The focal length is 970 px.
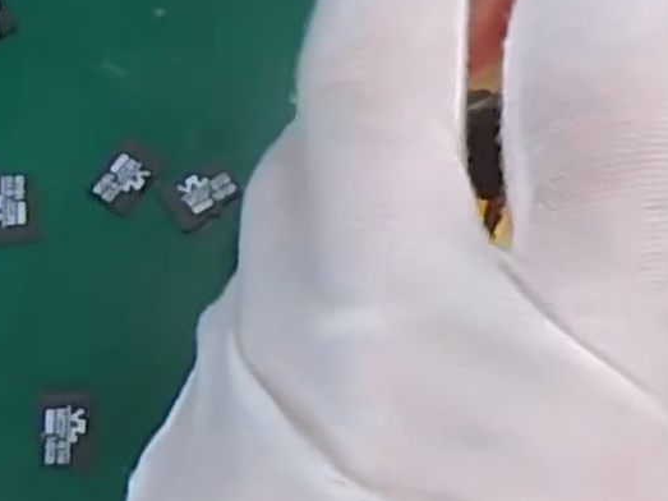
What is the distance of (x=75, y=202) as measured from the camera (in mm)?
200

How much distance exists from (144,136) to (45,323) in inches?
1.77

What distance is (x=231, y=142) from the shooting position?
207 millimetres

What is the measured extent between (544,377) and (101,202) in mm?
123

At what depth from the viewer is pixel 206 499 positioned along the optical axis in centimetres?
12.3

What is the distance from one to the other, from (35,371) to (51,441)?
14mm

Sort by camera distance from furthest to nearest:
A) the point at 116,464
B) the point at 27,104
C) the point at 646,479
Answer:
the point at 27,104 → the point at 116,464 → the point at 646,479

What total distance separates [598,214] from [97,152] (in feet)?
0.419

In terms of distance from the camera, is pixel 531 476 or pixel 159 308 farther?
pixel 159 308

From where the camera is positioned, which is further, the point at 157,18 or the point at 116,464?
the point at 157,18

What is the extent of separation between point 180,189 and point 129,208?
11mm

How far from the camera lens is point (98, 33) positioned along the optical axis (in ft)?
0.696

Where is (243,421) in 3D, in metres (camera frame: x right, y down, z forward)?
(-0.012, 0.022, 0.123)

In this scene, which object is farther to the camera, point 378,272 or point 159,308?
point 159,308

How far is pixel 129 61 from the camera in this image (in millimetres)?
211

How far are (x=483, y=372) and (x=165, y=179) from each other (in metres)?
0.116

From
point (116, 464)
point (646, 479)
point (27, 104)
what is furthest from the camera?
point (27, 104)

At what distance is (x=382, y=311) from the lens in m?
0.108

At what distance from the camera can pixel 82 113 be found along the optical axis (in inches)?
8.09

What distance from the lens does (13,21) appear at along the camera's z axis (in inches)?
8.29

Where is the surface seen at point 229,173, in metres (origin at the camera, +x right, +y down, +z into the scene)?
(-0.022, -0.016, 0.206)

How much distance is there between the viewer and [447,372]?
105mm

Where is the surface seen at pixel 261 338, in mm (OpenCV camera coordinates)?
(-9, 11, 125)
